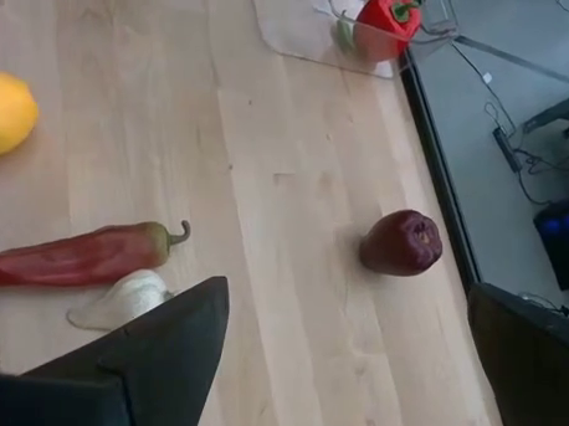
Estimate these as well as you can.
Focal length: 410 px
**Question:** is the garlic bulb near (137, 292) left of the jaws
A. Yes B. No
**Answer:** A

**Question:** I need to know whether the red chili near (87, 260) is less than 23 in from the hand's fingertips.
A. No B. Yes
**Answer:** B

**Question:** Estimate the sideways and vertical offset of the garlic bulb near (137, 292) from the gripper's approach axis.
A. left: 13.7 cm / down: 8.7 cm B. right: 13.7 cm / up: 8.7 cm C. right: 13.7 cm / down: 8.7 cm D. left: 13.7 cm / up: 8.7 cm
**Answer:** A

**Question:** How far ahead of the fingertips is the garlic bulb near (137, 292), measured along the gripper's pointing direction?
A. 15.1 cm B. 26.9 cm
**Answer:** A

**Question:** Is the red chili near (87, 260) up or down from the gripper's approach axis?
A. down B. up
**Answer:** A

